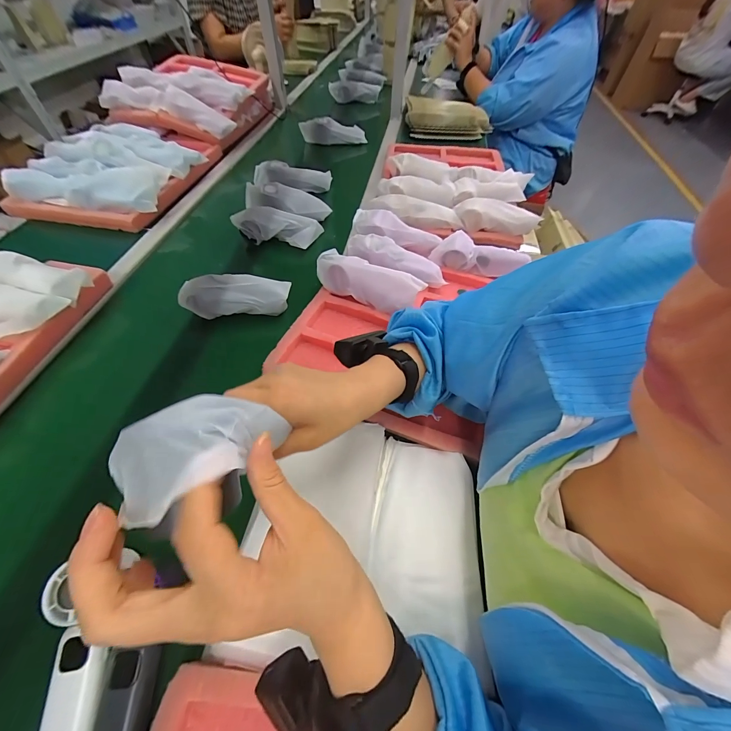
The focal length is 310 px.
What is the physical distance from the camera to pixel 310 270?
2.184 ft

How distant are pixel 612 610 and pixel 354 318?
44.9cm

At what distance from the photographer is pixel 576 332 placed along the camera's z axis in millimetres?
198

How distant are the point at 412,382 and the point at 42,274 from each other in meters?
0.638

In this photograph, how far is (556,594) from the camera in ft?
0.650

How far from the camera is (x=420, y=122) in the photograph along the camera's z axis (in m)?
1.013

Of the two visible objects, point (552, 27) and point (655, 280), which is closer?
point (655, 280)

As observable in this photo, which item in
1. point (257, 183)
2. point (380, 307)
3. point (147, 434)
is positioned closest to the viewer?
point (147, 434)

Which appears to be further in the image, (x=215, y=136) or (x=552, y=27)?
(x=552, y=27)

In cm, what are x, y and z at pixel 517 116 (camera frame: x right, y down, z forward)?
(55.6, -91.3, 113.6)

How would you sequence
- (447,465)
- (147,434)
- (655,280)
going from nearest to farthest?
(147,434), (655,280), (447,465)

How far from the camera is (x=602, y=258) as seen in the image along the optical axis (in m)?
0.207

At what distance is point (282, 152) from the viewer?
108.1 centimetres

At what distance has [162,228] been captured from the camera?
2.252ft

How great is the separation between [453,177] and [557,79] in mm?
711

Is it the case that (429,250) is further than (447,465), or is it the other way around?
(429,250)

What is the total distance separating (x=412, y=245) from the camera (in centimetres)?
60.8

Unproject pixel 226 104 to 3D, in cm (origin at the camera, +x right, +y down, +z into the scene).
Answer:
(-39.9, -75.0, 89.0)

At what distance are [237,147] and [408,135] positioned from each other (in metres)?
0.545

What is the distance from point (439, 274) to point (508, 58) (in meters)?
1.254

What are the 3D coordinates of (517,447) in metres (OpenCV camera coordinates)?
(0.132, 0.071, 0.268)

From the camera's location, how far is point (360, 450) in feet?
1.252

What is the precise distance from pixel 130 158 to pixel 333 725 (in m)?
0.991
